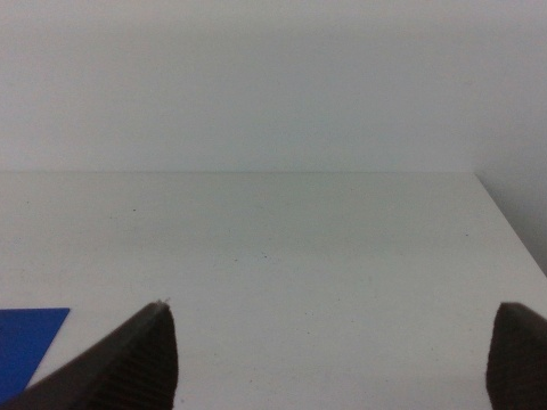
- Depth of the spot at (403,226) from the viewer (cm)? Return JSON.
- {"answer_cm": 52.2}
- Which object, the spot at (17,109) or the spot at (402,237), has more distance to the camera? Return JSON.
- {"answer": "spot at (17,109)"}
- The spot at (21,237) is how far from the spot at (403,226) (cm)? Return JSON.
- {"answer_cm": 38.0}
